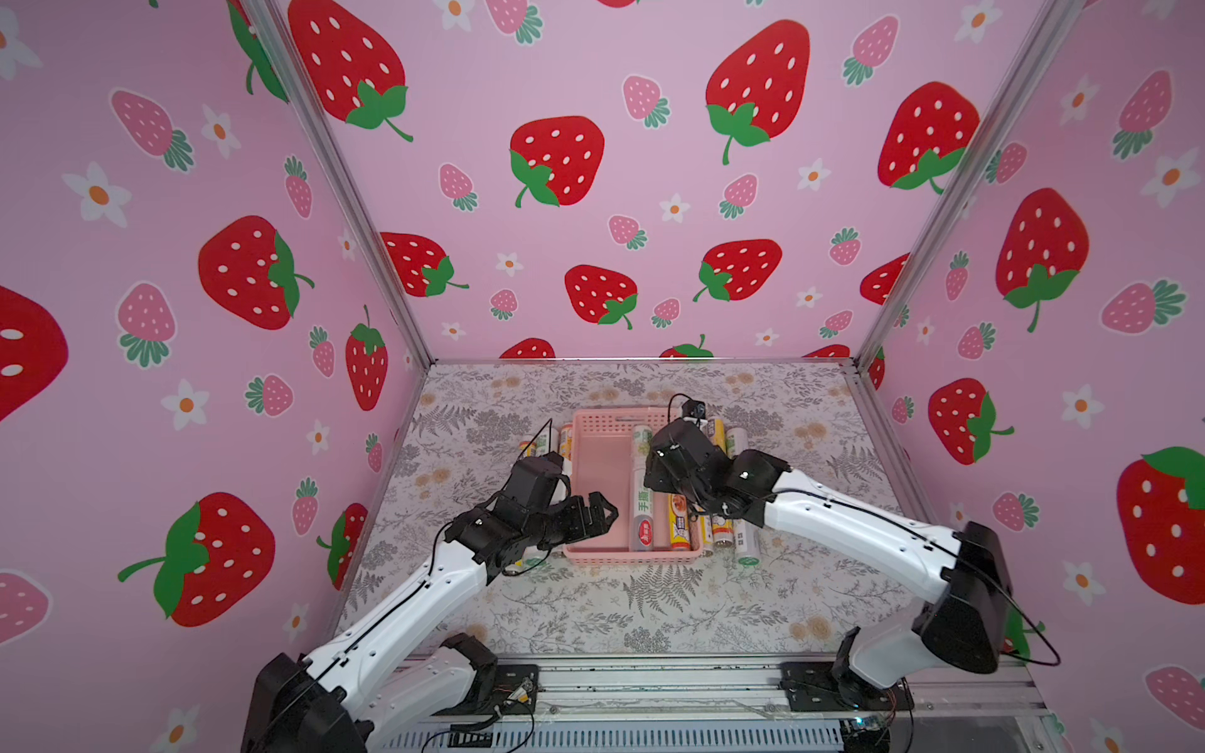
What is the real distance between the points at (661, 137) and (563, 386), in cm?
60.5
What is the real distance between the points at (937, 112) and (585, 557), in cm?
102.6
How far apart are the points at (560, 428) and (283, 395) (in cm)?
52.1
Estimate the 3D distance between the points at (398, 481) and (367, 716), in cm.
59.9
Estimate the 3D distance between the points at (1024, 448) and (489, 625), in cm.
102.8
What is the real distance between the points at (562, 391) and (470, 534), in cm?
64.3
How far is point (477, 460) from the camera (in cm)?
104.3
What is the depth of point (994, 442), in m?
0.84
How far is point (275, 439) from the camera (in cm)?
81.6
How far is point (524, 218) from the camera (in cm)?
95.5
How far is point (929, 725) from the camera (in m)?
0.72
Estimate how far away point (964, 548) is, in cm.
46.6
